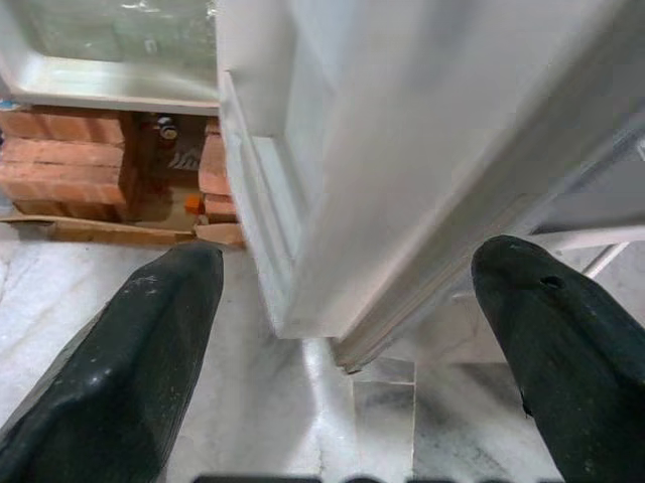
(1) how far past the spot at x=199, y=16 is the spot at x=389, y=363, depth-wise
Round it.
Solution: Roughly 0.13 m farther from the camera.
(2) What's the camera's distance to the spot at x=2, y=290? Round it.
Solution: It's about 0.72 m away.
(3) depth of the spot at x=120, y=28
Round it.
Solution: Its depth is about 0.65 m.
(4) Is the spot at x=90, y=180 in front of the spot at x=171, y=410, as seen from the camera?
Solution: no
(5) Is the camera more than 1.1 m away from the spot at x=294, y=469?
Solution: no
